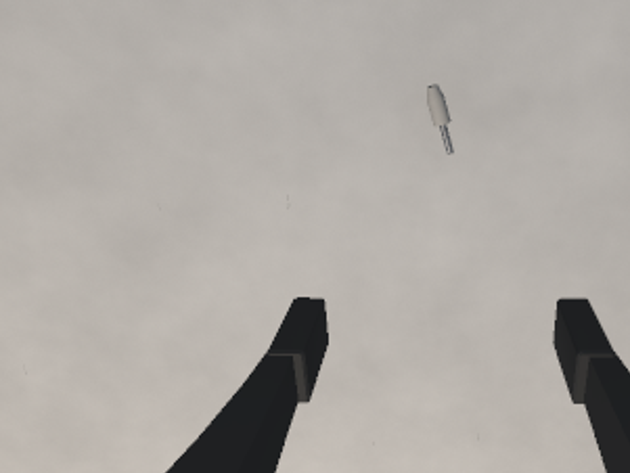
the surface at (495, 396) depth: 0.338 m
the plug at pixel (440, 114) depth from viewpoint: 0.253 m
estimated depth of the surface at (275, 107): 0.282 m
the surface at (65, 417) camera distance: 0.411 m
